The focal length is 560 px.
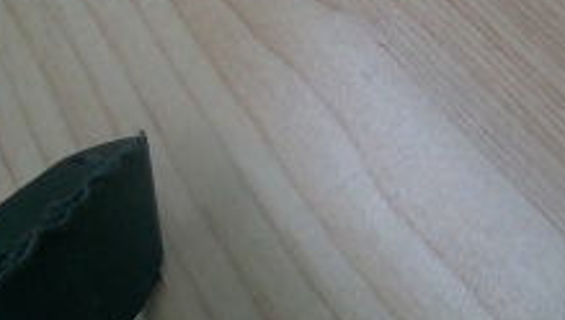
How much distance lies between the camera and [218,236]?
0.101 metres

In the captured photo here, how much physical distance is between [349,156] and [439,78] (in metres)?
0.024

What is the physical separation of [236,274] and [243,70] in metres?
0.040

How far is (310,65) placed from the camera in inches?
4.39

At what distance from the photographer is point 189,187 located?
10.6 cm

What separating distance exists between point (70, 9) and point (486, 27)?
0.087m

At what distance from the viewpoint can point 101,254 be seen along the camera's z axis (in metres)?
0.072

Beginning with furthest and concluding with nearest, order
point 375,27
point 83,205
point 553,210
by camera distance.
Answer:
point 375,27
point 553,210
point 83,205

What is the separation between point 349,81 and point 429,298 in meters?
0.044

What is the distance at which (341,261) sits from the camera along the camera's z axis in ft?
0.313

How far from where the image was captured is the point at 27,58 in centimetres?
12.3

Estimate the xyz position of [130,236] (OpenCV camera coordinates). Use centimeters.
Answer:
(-1.9, 1.0, 7.9)

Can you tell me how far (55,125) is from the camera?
0.116 meters

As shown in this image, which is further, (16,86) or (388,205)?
(16,86)

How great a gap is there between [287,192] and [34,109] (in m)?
0.053

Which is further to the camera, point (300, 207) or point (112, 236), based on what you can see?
point (300, 207)

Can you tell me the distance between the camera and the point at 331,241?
9.7 cm

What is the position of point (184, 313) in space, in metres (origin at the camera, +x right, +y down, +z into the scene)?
(-0.015, 0.025, 0.097)

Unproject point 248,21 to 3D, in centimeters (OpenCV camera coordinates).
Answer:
(-0.7, -2.9, 11.8)

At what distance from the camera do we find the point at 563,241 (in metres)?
0.090

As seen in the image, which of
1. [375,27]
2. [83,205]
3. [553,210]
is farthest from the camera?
[375,27]
